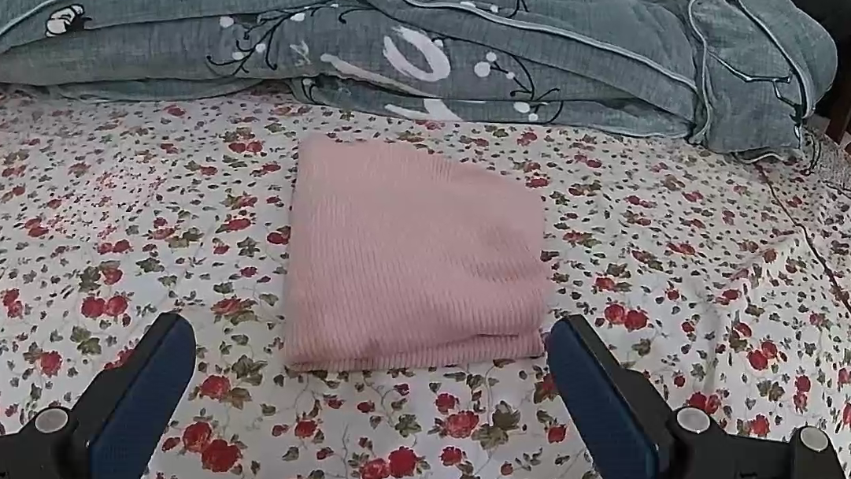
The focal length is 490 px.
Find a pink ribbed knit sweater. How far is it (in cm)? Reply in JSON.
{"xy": [412, 250], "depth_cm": 34.1}
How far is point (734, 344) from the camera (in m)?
0.307
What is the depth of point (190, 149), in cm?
56.1
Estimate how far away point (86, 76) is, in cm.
63.1
